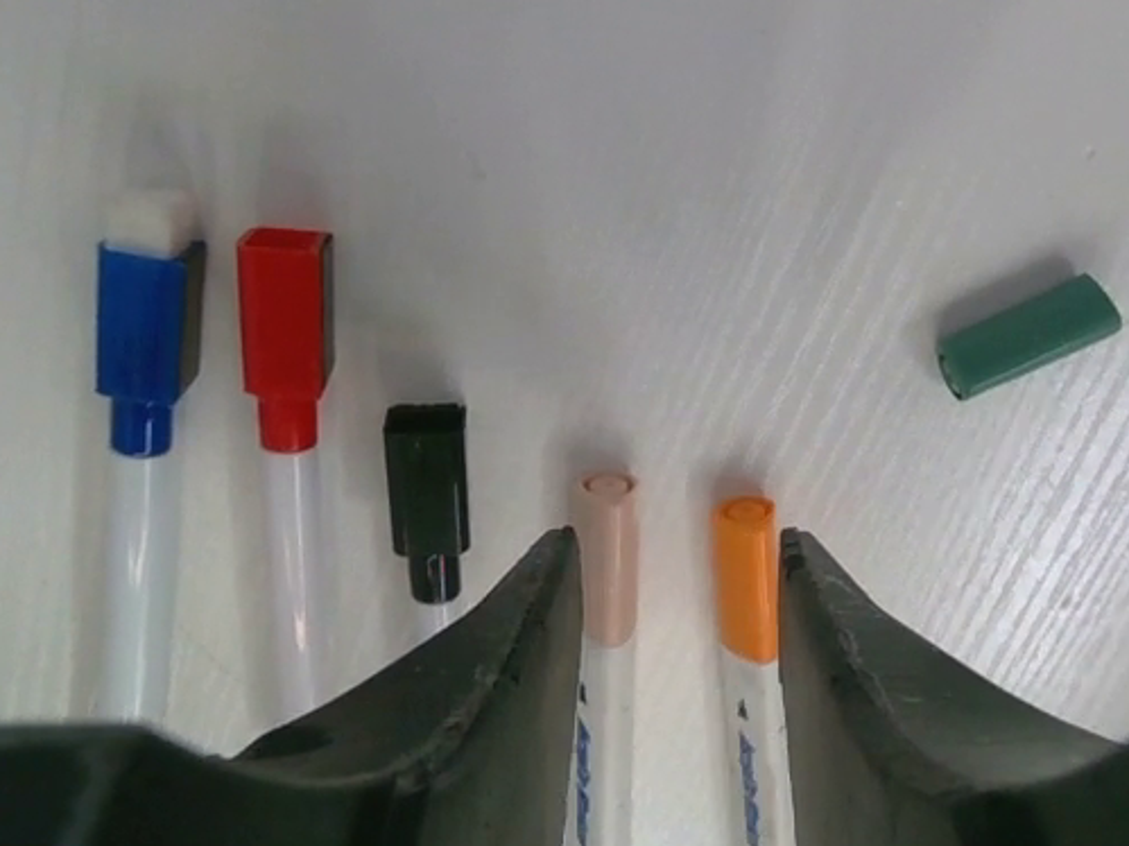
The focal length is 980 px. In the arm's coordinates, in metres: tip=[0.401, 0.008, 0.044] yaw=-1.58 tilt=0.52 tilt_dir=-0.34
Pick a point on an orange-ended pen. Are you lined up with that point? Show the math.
Orange-ended pen: pixel (743, 519)
Going straight down, the gripper lands at: (652, 467)
Error right in the picture ~ 0.016 m
Error up in the picture ~ -0.010 m
Picture right, in the arm's axes = (cos(yaw), sin(yaw)) = (cos(-1.58), sin(-1.58)) = (-0.009, -1.000)
Picture up, in the arm's axes = (-sin(yaw), cos(yaw)) = (1.000, -0.009)
Move = error right * picture right + error up * picture up = 0.016 * (-0.009, -1.000) + (-0.010) * (1.000, -0.009) = (-0.010, -0.016) m
Target = tip + move = (0.401, 0.008) + (-0.010, -0.016) = (0.391, -0.008) m
Distance to move = sqrt((-0.010)**2 + (-0.016)**2) = 0.019 m
Lined up (within 0.02 m)? 0.019 < 0.02, so yes
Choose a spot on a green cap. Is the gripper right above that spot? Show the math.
Green cap: pixel (1062, 320)
Going straight down, the gripper lands at: (652, 467)
Error right in the picture ~ 0.073 m
Error up in the picture ~ 0.026 m
Picture right, in the arm's axes = (cos(yaw), sin(yaw)) = (cos(-1.58), sin(-1.58)) = (-0.009, -1.000)
Picture up, in the arm's axes = (-sin(yaw), cos(yaw)) = (1.000, -0.009)
Move = error right * picture right + error up * picture up = 0.073 * (-0.009, -1.000) + 0.026 * (1.000, -0.009) = (0.025, -0.073) m
Target = tip + move = (0.401, 0.008) + (0.025, -0.073) = (0.426, -0.065) m
Distance to move = sqrt(0.025**2 + (-0.073)**2) = 0.077 m
Lined up (within 0.02 m)? 0.077 >= 0.02, so no
